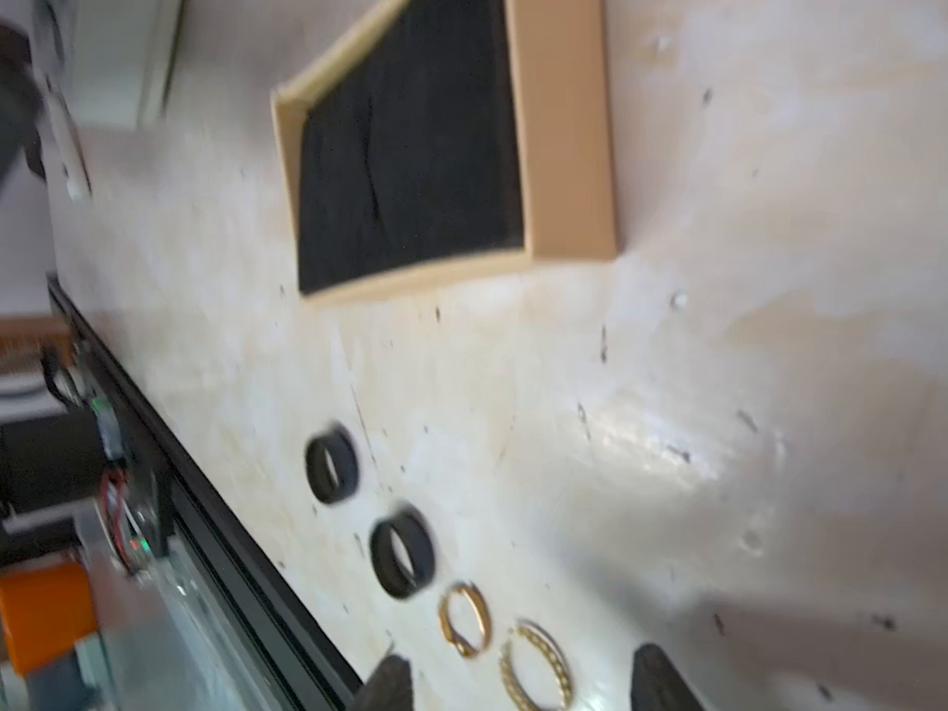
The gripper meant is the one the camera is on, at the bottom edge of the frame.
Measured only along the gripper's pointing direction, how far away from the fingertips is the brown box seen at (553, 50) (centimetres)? 3.5 centimetres
